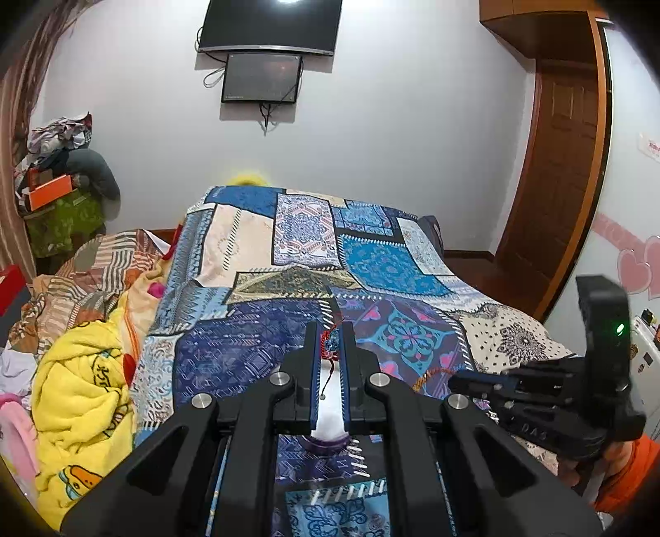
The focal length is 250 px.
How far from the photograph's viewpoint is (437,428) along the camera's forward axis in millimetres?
63

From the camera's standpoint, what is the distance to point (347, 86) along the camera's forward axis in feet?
3.793

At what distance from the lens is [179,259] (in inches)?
18.81

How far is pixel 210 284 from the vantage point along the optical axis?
0.434 m

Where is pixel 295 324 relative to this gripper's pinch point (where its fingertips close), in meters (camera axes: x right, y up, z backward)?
(-0.044, -0.038, -0.182)

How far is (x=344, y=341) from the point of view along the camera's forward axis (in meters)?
0.105

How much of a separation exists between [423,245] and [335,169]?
85.0cm

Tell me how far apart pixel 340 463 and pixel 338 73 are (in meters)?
1.552

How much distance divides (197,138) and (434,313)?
1.402m

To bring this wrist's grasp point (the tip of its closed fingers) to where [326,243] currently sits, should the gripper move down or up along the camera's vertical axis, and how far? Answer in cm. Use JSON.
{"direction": "up", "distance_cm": 9.5}

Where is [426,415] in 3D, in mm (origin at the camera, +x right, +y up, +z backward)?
(30, -47, -66)

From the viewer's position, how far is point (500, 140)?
1491 mm

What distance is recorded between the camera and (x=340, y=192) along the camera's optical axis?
4.923 feet

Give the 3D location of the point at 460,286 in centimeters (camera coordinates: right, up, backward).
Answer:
(34.5, -5.4, -61.1)

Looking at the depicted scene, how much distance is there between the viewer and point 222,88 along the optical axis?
1.018 meters

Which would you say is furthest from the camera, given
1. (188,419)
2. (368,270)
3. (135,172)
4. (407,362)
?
(135,172)

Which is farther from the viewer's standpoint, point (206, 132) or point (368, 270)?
point (206, 132)

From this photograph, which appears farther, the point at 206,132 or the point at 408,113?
the point at 408,113

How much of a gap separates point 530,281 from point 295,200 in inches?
73.89

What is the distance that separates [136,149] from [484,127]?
232.9 centimetres

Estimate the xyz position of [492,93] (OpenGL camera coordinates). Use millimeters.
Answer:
(1209, 1293, -1277)

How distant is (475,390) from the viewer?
0.480ft

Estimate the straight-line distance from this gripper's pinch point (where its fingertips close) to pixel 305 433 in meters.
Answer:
0.066

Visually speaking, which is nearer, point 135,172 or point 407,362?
point 407,362

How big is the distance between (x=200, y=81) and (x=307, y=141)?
72.8 centimetres

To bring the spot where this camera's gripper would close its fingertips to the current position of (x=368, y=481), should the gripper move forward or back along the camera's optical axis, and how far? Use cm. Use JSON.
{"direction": "forward", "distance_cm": 3.3}

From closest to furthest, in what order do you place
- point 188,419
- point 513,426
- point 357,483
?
point 188,419 < point 513,426 < point 357,483
